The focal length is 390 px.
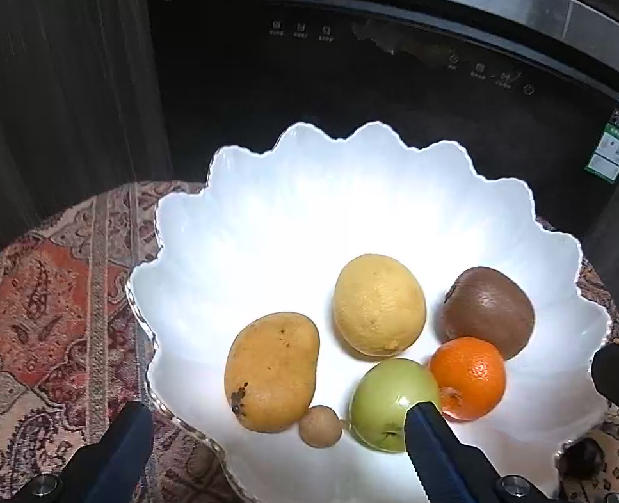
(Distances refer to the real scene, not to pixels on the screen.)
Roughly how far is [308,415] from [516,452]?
118 mm

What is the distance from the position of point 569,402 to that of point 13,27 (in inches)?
21.65

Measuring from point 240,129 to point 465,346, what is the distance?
407mm

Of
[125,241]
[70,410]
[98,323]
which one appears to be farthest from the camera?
[125,241]

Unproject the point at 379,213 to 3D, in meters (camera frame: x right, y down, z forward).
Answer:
(0.054, -0.030, 0.301)

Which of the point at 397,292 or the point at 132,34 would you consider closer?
the point at 397,292

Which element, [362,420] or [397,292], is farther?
[397,292]

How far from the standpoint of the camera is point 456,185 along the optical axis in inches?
11.53

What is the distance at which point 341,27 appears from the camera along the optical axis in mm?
364

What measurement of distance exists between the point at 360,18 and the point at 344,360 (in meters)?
0.331

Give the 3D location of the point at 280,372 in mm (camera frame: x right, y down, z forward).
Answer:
(-14, 59, 184)

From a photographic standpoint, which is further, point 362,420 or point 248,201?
point 248,201

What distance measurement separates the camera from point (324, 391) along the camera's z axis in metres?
0.216

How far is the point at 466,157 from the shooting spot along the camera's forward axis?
28.9 cm

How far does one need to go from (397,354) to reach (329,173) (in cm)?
14.7

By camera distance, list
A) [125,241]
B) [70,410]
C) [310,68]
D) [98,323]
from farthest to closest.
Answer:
[310,68] > [125,241] > [98,323] > [70,410]

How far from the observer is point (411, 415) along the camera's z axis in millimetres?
106

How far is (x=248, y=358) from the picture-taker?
188 millimetres

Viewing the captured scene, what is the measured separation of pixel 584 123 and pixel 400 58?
0.686ft

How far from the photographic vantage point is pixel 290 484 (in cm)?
14.8

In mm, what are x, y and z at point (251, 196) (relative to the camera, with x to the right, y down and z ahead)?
(-40, -39, 272)

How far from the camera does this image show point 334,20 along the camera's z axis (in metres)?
0.360

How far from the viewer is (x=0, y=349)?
0.215m
